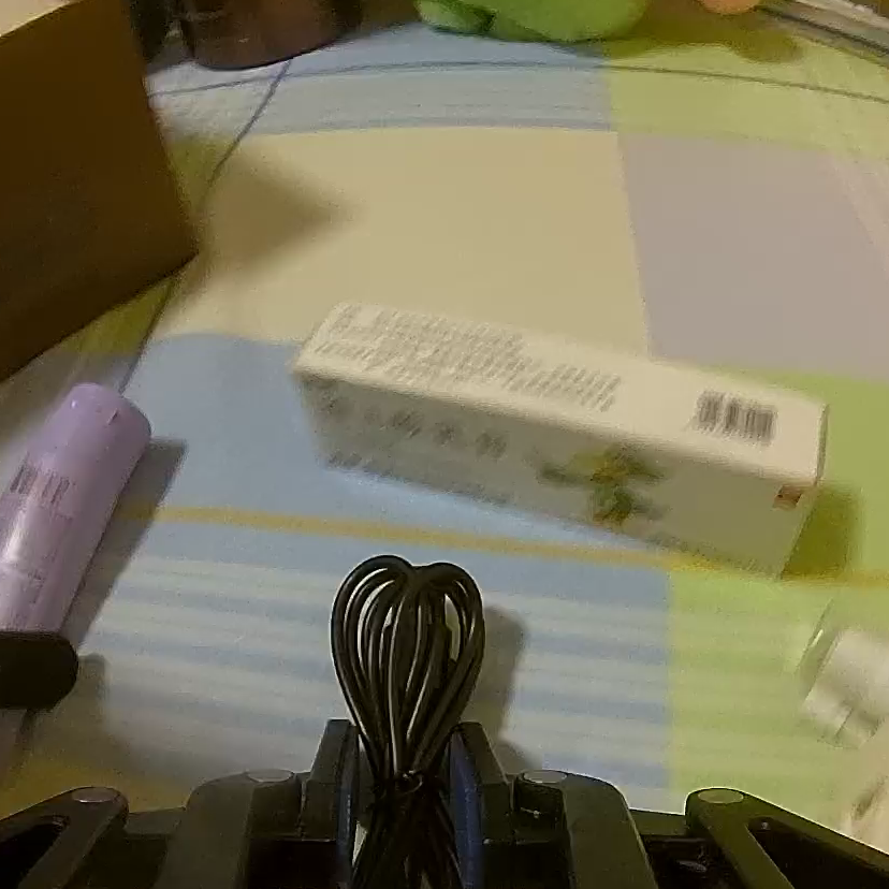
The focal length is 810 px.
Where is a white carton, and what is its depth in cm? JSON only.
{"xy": [567, 441], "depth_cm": 17.5}
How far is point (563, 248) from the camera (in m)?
0.26
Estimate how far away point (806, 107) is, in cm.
30.6
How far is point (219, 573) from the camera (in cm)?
20.7
